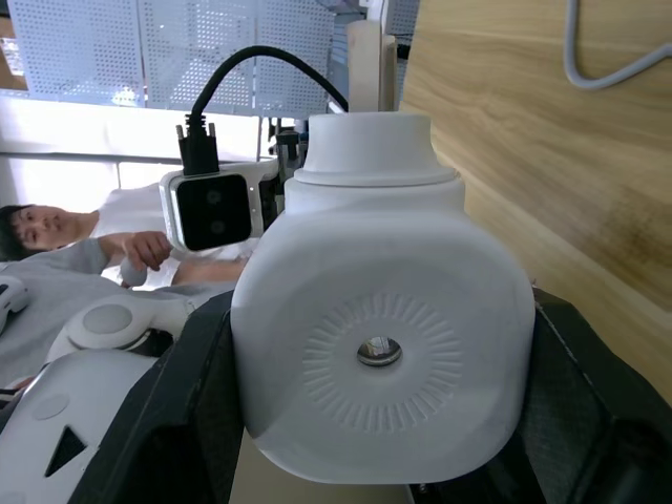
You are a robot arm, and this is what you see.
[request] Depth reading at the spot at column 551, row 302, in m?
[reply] Looks like 0.079 m.
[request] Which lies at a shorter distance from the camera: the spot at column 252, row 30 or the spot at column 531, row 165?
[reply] The spot at column 531, row 165 is closest.
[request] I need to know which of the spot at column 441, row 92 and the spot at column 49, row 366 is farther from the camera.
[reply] That's the spot at column 441, row 92.
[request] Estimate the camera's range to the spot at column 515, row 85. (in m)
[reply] Somewhere near 0.356 m.
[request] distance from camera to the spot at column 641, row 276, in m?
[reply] The spot at column 641, row 276 sits about 0.243 m away.
